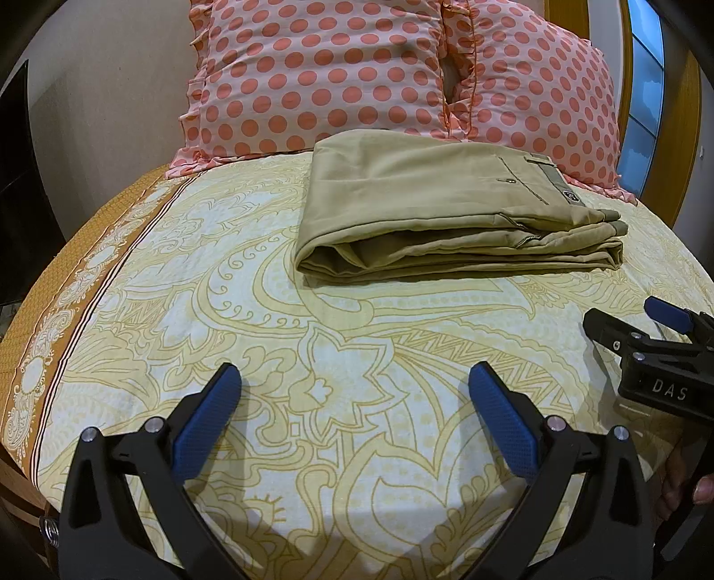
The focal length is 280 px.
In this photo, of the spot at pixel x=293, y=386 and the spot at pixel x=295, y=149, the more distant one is the spot at pixel x=295, y=149.
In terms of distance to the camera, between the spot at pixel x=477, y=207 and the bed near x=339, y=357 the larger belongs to the spot at pixel x=477, y=207.
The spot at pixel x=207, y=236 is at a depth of 198 mm.
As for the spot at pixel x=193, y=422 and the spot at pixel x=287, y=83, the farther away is the spot at pixel x=287, y=83.
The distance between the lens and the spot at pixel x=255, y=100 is 322 mm.
